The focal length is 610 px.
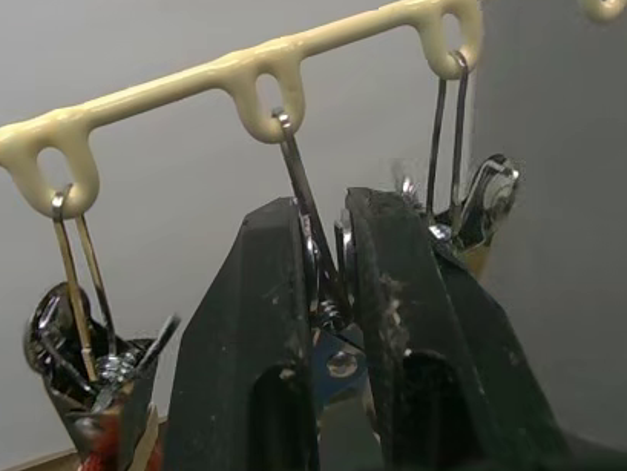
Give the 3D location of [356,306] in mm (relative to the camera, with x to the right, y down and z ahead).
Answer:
(7, 11, 94)

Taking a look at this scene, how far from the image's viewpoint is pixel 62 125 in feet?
0.338

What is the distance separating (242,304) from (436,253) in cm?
2.7

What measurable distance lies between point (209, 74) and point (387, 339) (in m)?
0.063

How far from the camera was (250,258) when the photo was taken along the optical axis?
0.264ft

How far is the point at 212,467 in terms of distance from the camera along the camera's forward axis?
0.209 ft

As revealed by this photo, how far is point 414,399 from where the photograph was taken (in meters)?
0.067

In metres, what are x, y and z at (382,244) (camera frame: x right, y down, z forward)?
(0.009, 0.001, 0.082)

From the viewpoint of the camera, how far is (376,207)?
92 mm

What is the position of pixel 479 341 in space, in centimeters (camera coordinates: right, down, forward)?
(1.9, 1.2, 7.2)

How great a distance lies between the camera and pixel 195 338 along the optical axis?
0.073 meters

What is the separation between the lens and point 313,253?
0.095 m

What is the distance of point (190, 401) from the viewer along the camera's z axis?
0.219 feet

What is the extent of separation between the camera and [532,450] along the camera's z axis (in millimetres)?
65

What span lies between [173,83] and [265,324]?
5.8 centimetres
